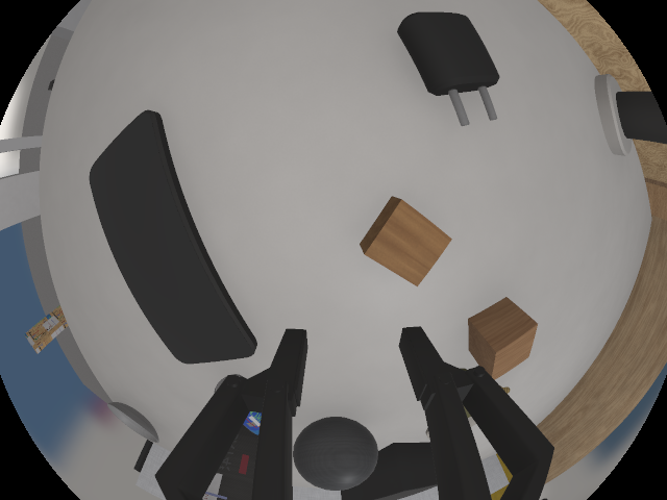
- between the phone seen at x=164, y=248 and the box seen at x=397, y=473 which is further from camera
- The box.
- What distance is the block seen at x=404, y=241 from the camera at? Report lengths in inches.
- 3.4 inches.
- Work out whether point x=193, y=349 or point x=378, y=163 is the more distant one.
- Point x=193, y=349.
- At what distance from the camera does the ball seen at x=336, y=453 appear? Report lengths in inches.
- 4.0 inches.
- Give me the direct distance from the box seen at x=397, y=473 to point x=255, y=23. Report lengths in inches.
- 14.7 inches.
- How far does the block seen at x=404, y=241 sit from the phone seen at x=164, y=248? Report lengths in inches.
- 4.5 inches.
